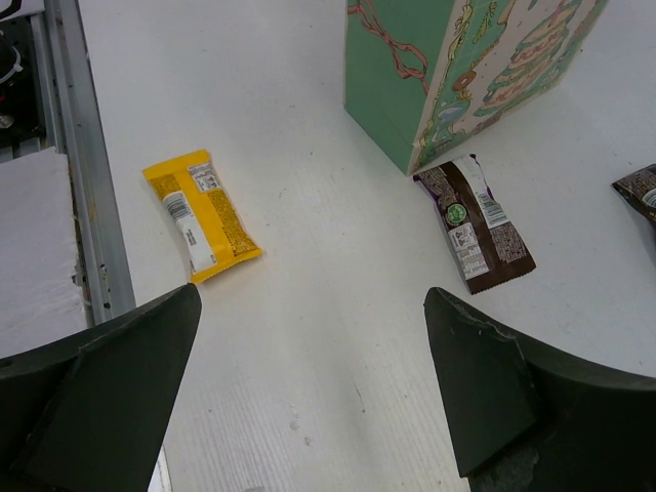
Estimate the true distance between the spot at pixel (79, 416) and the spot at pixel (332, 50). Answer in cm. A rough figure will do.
~47 centimeters
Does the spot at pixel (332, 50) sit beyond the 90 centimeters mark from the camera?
no
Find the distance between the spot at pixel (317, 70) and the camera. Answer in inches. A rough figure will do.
About 18 inches.
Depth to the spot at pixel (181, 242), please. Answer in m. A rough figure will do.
Around 0.38 meters.
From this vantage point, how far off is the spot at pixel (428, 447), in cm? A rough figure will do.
It's about 30 centimeters away.
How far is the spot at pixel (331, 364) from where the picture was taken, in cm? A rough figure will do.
About 33 centimeters from the camera.
